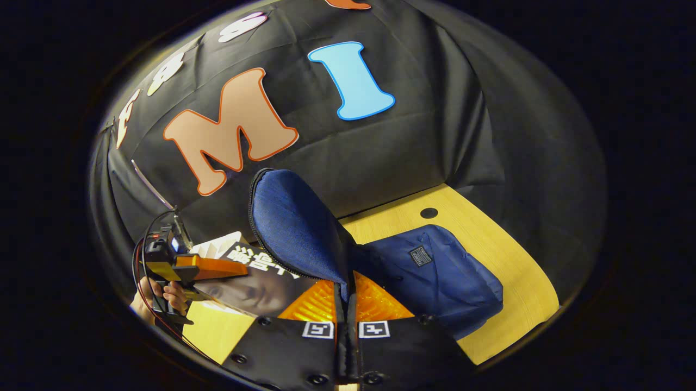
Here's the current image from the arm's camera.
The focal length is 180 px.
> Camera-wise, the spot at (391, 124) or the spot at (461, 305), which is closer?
The spot at (461, 305).
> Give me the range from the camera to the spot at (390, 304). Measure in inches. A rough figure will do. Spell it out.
Three inches.
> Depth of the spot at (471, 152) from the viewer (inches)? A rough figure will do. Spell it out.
Nineteen inches.
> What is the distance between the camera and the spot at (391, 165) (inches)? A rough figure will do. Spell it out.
Twenty inches.
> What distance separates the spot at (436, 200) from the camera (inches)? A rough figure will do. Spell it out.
Twenty-three inches.
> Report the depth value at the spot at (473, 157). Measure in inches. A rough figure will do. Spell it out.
Nineteen inches.
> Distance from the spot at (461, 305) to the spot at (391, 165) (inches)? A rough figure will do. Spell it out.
Eighteen inches.
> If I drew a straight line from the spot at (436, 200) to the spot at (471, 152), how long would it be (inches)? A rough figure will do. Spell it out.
Ten inches.
